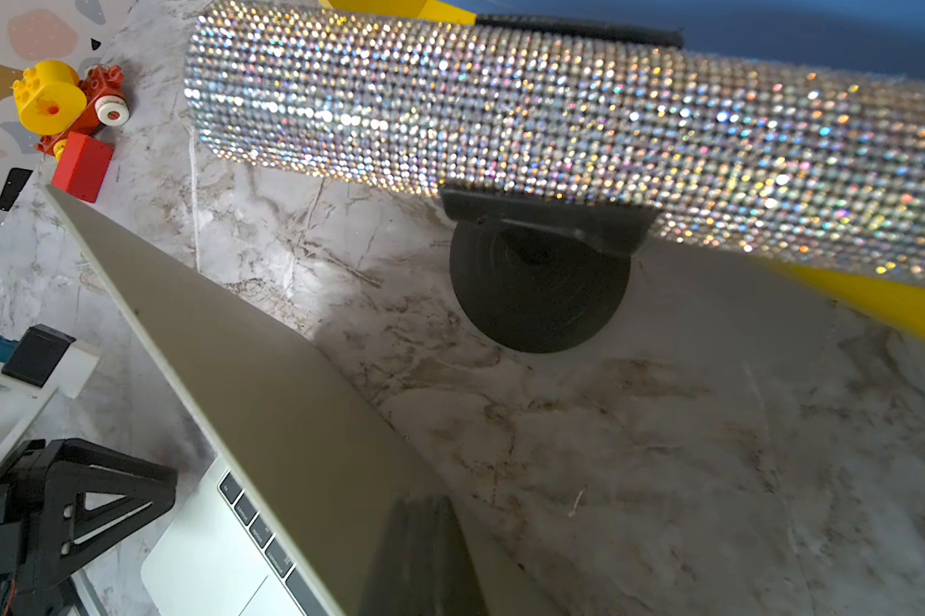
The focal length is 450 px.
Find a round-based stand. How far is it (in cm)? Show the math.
Location: (538, 290)
Edges: (450, 273), (616, 309)
Size in pixels = √((616 - 450)² + (309 - 273)²) = 170 px
True size ≈ 10.3 cm
Distance = focal length × true size / size in pixels = 450 × 10.3 / 170 = 27.3 cm
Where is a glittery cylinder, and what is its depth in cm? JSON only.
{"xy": [862, 174], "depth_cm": 8.3}
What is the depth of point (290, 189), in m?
0.38
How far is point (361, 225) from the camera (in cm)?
35.0
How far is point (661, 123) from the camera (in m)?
0.09
